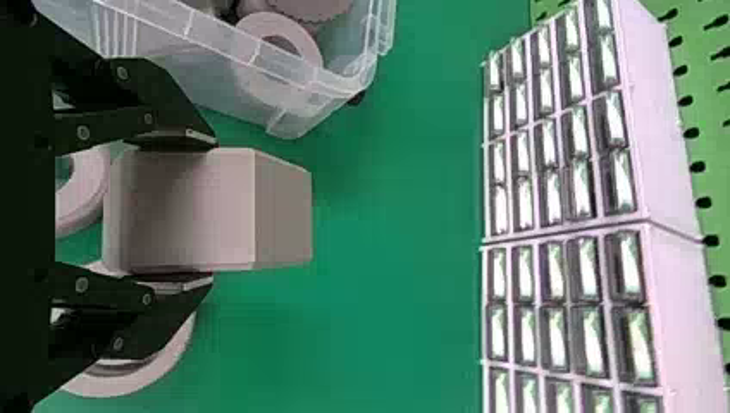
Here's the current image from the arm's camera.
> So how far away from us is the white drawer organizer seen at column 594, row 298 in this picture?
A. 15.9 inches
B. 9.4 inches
A
